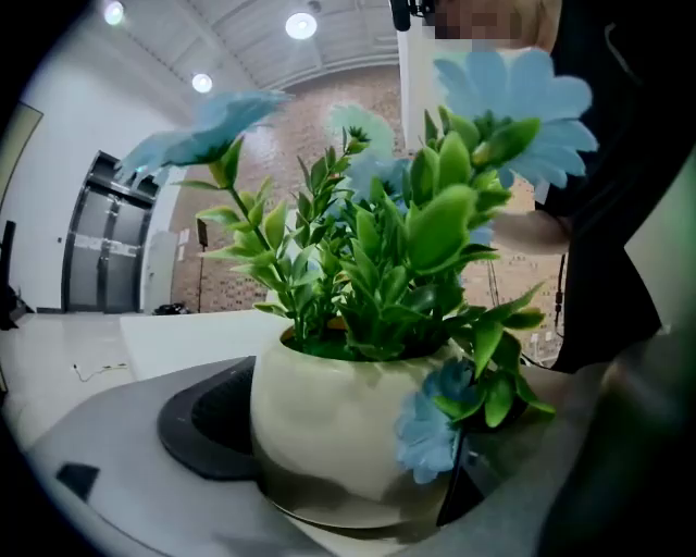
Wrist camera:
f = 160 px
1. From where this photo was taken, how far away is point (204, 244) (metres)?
The depth is 2.034 metres.
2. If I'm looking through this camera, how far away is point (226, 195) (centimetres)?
Close to 232.7 centimetres.
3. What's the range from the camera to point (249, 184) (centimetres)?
About 220.8 centimetres.
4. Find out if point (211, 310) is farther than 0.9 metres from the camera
yes
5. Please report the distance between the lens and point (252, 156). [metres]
Its depth is about 2.297 metres.
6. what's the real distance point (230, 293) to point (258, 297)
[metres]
Estimated: 0.581 metres.
